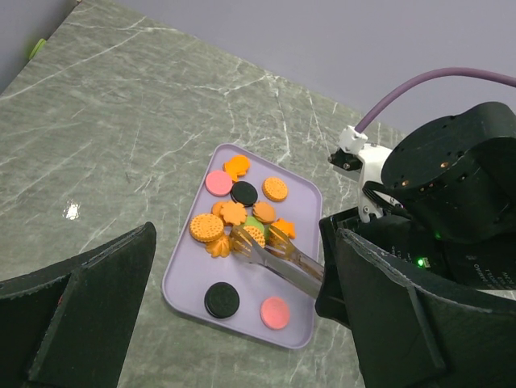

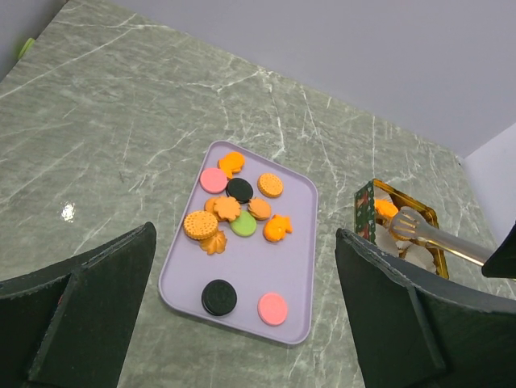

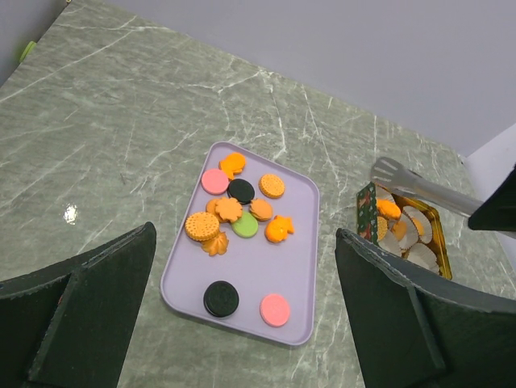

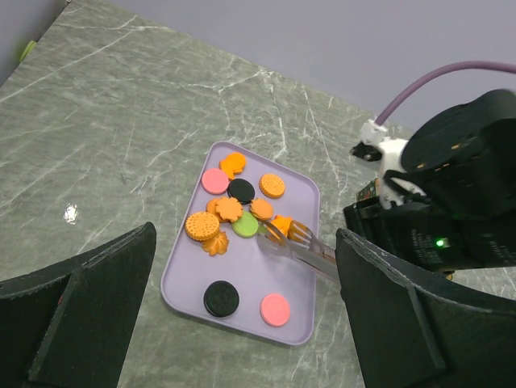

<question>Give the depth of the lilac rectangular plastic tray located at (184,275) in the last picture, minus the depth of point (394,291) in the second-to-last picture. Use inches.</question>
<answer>13.0 in</answer>
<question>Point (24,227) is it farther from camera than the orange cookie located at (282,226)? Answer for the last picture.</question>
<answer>No</answer>
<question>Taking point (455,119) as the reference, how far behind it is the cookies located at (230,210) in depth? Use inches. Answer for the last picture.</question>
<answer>11.2 in</answer>
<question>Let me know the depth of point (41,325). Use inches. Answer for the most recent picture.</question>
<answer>2.8 in</answer>
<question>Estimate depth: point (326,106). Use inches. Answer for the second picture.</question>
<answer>31.9 in</answer>
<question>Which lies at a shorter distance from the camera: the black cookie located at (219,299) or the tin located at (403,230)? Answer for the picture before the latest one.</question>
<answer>The black cookie</answer>
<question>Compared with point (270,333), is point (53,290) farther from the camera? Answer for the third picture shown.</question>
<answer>No</answer>
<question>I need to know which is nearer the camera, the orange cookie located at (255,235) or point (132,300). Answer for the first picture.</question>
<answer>Point (132,300)</answer>
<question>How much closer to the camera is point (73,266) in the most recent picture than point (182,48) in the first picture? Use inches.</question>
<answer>23.3 in</answer>
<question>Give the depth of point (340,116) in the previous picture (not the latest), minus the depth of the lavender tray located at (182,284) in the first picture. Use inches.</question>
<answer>15.7 in</answer>
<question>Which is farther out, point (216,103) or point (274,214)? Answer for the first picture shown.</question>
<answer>Point (216,103)</answer>
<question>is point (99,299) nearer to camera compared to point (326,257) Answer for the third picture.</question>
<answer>Yes</answer>
